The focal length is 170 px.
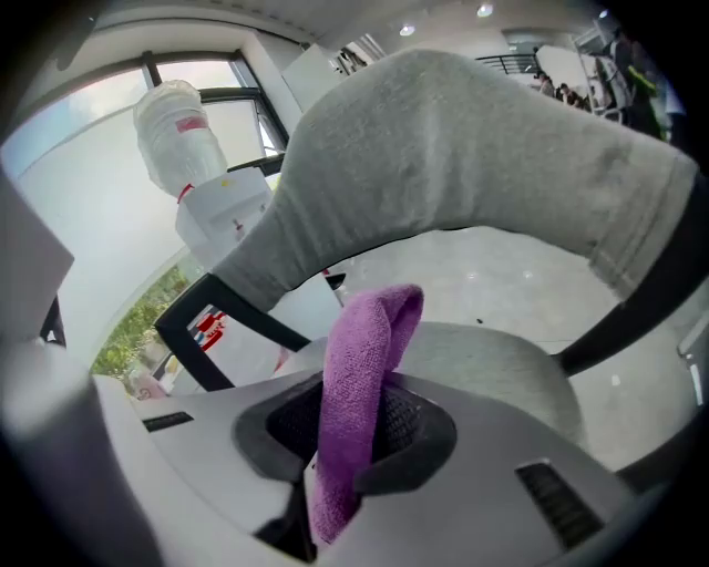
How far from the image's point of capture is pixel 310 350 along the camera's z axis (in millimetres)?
277

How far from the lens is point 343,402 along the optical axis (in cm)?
7.4

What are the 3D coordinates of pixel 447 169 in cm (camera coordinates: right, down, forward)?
(11.6, -14.1, 16.1)

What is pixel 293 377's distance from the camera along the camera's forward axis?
84mm

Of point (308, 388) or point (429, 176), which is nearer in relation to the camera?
point (308, 388)

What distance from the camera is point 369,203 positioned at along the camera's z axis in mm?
234

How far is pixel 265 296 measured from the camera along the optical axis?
26.0cm

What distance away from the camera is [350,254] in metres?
0.28

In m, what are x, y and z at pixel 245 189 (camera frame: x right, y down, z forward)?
(-0.341, -0.314, 0.445)

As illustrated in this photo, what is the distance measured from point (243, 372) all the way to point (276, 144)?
71.75 inches

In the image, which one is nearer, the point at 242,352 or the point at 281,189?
the point at 281,189

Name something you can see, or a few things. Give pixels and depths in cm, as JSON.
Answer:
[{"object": "seat", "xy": [497, 370], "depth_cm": 13.2}, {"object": "cloth", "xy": [360, 367], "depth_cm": 8.0}]

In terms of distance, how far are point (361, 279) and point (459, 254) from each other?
70.0 centimetres

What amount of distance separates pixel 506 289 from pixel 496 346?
2.508 ft

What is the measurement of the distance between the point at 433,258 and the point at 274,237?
108.9 centimetres

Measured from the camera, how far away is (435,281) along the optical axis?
90.0 cm

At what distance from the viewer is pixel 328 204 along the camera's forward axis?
0.24m

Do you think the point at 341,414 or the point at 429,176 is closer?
the point at 341,414
